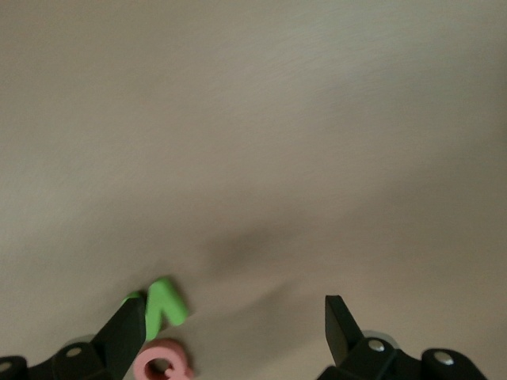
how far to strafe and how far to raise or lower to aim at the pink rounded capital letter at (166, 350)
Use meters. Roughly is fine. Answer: Left: 0.04 m and down: 0.04 m
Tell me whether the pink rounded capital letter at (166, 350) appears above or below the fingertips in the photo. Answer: Below
